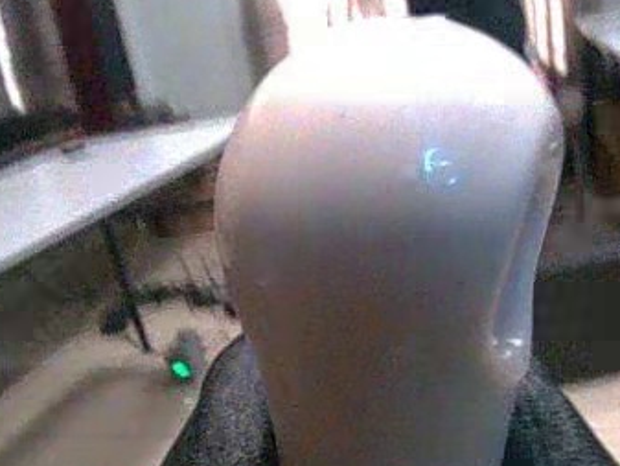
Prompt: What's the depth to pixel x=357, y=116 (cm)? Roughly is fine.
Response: 6 centimeters

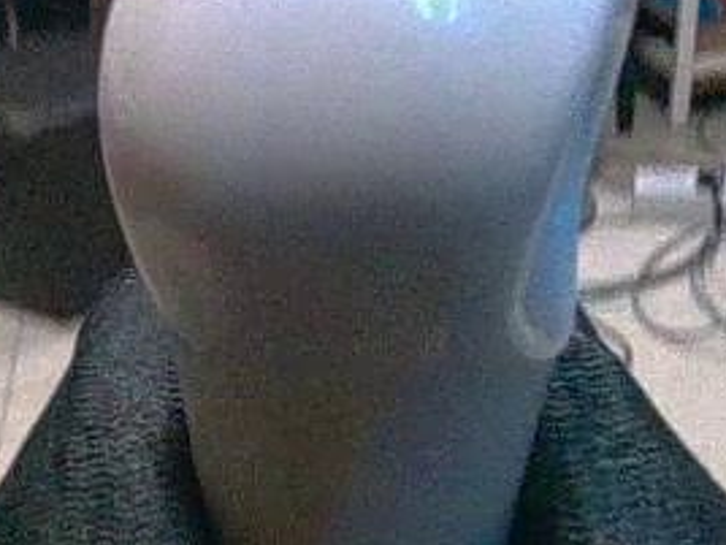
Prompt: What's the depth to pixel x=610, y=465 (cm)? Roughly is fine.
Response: 7 centimeters

